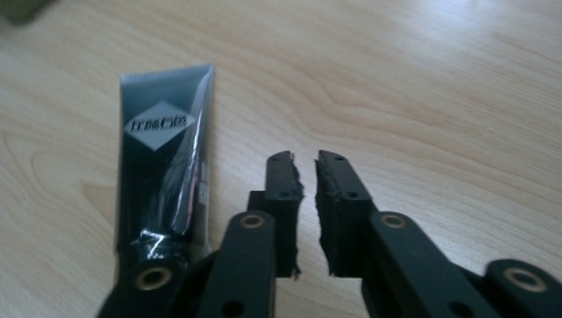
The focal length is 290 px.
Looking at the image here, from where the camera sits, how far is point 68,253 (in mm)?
152

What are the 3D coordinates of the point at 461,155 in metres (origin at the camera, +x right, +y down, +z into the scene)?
(0.106, -0.002, 0.166)

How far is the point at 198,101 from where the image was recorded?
0.174 metres

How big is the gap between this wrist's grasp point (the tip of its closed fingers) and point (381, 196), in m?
0.067

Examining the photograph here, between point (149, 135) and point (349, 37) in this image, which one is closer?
point (149, 135)

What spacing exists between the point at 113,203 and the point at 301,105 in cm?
12.5

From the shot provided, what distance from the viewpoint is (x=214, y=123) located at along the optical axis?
0.179 m

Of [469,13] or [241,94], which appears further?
[469,13]

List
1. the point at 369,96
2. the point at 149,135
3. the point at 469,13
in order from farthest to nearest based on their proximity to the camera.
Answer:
the point at 469,13, the point at 369,96, the point at 149,135

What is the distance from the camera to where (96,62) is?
0.202 metres

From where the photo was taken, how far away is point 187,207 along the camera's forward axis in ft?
0.469

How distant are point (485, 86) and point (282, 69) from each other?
5.17 inches

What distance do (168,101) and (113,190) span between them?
0.061m

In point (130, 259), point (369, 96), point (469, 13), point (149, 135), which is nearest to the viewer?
point (130, 259)

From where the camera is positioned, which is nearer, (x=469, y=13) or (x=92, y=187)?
(x=92, y=187)

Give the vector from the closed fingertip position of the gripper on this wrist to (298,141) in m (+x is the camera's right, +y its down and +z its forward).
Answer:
(0.002, -0.019, 0.060)

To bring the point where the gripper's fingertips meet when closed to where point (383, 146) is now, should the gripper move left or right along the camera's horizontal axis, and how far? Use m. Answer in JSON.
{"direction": "right", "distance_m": 0.052}

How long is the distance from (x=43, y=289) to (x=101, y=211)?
1.78 inches

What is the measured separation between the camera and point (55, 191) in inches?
6.53

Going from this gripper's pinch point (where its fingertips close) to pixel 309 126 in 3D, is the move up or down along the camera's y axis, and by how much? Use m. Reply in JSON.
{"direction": "up", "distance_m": 0.028}

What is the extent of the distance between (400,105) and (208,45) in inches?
5.41

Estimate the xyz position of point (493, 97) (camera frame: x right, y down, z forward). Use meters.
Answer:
(0.135, -0.039, 0.180)

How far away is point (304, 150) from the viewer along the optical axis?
0.170 meters

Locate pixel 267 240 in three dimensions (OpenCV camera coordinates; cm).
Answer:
(-0.3, 1.8, 6.5)

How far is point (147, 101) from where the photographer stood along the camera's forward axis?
0.561 feet

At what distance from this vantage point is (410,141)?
0.171 metres

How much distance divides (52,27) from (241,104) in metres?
0.166
